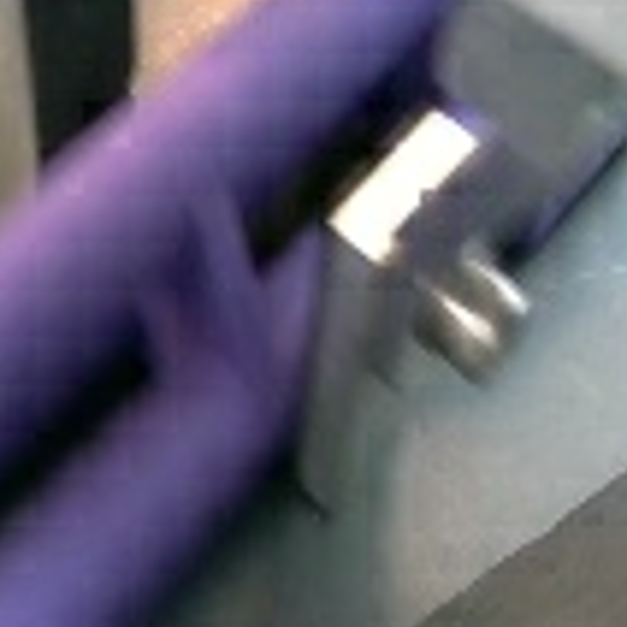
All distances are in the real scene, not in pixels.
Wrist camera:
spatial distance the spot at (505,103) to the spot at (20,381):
6.2 cm.
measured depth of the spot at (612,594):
10.5 cm.
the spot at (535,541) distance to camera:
12.6 cm.
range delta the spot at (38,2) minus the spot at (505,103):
3.5 cm.
